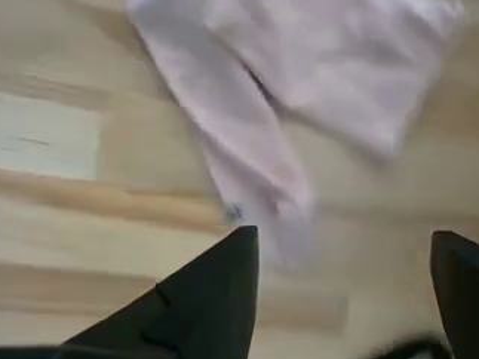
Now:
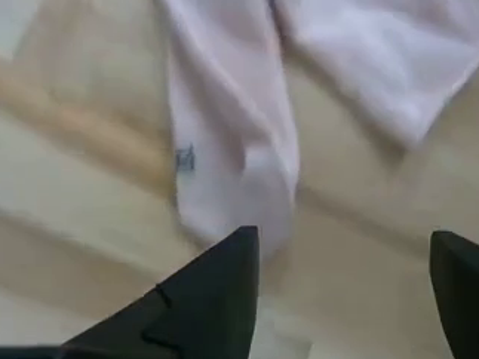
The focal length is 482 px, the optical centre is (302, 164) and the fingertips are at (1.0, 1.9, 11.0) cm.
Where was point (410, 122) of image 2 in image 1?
[383, 141]
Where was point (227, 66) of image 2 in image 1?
[244, 145]
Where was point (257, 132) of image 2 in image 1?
[277, 184]
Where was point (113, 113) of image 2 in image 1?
[176, 193]
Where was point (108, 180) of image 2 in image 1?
[192, 238]
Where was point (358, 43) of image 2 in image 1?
[332, 94]
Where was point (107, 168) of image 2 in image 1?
[185, 229]
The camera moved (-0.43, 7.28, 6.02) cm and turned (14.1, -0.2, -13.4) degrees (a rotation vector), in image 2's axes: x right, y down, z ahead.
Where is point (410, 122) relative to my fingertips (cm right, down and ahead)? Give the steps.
In image 1: (383, 141)
Lens distortion: small
Without the rotation = (383, 141) rotated by (-14.1, 0.2, 13.4) degrees = (376, 280)
Parallax in y = 280 - 122 = 158 px
Pixels from centre = 280 - 164 = 116 px
Depth = (focal length · move down - pixels from centre · move ahead) / parallax = (482 · 7.28 - 116 · 6.02) / 158 = (3508.96 - 698.32) / 158 = 2810.64 / 158 = 17.8 cm
Right of the camera = (x - centre x) · depth / focal length = (410 - 302) · 17.8 / 482 = 4.0 cm
Down from the camera = (y - centre y) · depth / focal length = (122 - 164) · 17.8 / 482 = -1.6 cm
Offset = (right, down, depth) - fingertips = (4.0, -1.6, 17.8) - (1.0, 1.9, 11.0) = (3.0, -3.5, 6.8) cm
Between the fingers? no
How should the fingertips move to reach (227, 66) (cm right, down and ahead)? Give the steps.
In image 1: (244, 145)
Lens distortion: small
Without the rotation = (244, 145) rotated by (-14.1, 0.2, 13.4) degrees = (237, 251)
Parallax in y = 251 - 66 = 185 px
Pixels from centre = 251 - 164 = 87 px
Depth = (focal length · move down - pixels from centre · move ahead) / parallax = (482 · 7.28 - 87 · 6.02) / 185 = (3508.96 - 523.74) / 185 = 2985.22 / 185 = 16.1 cm
Right of the camera = (x - centre x) · depth / focal length = (227 - 302) · 16.1 / 482 = -2.5 cm
Down from the camera = (y - centre y) · depth / focal length = (66 - 164) · 16.1 / 482 = -3.3 cm
Offset = (right, down, depth) - fingertips = (-2.5, -3.3, 16.1) - (1.0, 1.9, 11.0) = (-3.5, -5.2, 5.1) cm
Between the fingers? no
